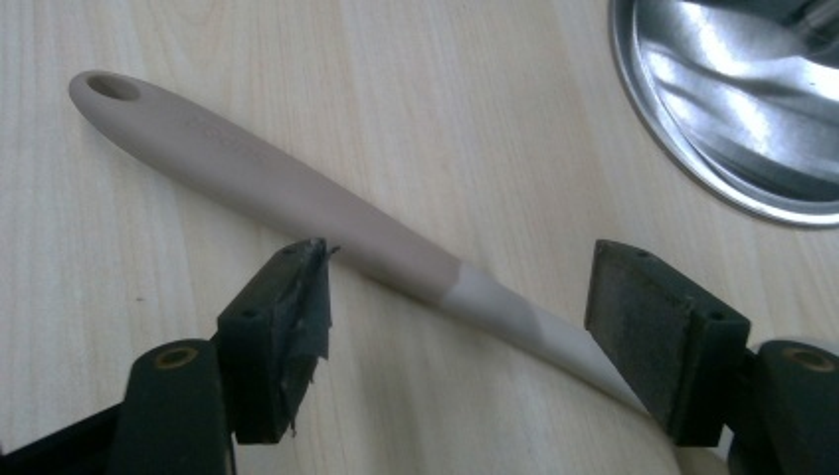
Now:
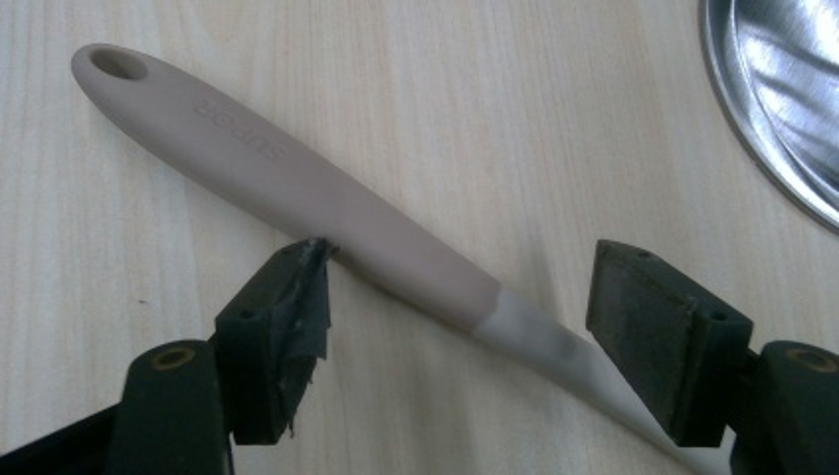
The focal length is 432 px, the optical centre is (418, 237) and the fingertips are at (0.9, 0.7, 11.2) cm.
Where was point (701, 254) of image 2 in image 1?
[627, 229]
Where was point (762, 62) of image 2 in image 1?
[661, 70]
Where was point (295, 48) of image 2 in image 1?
[269, 70]
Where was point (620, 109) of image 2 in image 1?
[551, 113]
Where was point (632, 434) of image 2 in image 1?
[582, 384]
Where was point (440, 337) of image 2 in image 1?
[411, 311]
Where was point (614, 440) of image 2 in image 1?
[568, 391]
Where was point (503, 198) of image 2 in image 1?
[458, 191]
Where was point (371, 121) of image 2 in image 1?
[339, 131]
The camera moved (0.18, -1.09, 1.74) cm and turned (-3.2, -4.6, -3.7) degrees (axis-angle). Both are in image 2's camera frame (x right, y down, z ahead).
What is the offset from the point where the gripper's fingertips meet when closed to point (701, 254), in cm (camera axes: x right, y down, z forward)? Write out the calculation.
Match in image 1: (627, 229)
Lens distortion: small
Without the rotation = (627, 229) rotated by (3.2, 4.6, 3.7) degrees = (673, 219)
Shift in y = 219 - 254 = -35 px
Pixels from centre = 219 - 237 = -18 px
Depth = (focal length * move down - pixels from centre * move ahead) / shift = (432 * (-1.09) - (-18) * 1.74) / (-35) = (-470.88 - (-31.32)) / (-35) = -439.56 / (-35) = 12.6 cm
Right of the camera = (x - centre x) * depth / focal length = (701 - 418) * 12.6 / 432 = 8.3 cm
Down from the camera = (y - centre y) * depth / focal length = (254 - 237) * 12.6 / 432 = 0.5 cm
Offset = (right, down, depth) - fingertips = (8.3, 0.5, 12.6) - (0.9, 0.7, 11.2) = (7.4, -0.2, 1.4) cm
Would closing now pinch that exact spot? no
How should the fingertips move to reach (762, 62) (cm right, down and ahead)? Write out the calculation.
Match in image 1: (661, 70)
Lens distortion: small
Without the rotation = (661, 70) rotated by (3.2, 4.6, 3.7) degrees = (728, 51)
Shift in x = 728 - 762 = -34 px
Pixels from centre = 728 - 418 = 310 px
Depth = (focal length * move right - pixels from centre * move ahead) / shift = (432 * 0.18 - 310 * 1.74) / (-34) = (77.76 - 539.4) / (-34) = -461.64 / (-34) = 13.6 cm
Right of the camera ≈ 11.0 cm
Down from the camera ≈ -5.6 cm
Offset = (right, down, depth) - fingertips = (11.0, -5.6, 13.6) - (0.9, 0.7, 11.2) = (10.1, -6.3, 2.4) cm
Would closing now pinch that exact spot? no
